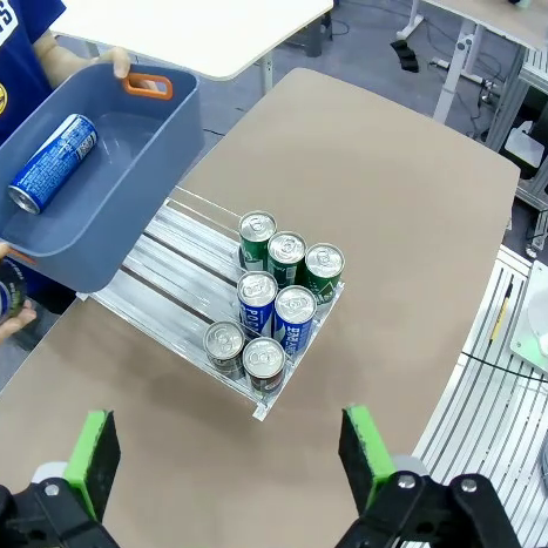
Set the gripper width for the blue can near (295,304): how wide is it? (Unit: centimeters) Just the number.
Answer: 4.4
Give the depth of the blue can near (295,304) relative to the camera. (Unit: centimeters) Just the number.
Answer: 51.4
